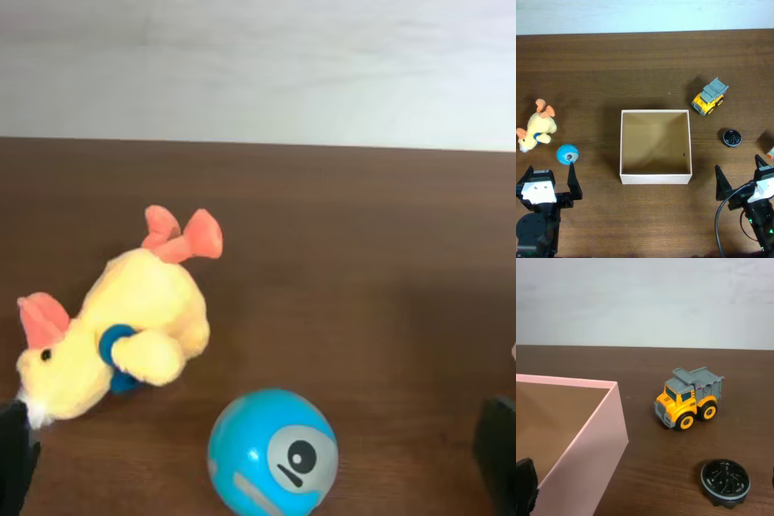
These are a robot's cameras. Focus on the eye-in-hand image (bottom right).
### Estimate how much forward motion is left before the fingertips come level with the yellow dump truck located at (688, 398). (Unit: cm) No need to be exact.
approx. 23 cm

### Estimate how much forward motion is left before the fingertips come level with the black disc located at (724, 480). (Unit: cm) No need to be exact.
approx. 12 cm

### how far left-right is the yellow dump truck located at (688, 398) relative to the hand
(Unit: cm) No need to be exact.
6 cm right

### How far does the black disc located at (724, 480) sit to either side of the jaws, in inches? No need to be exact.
3 in right

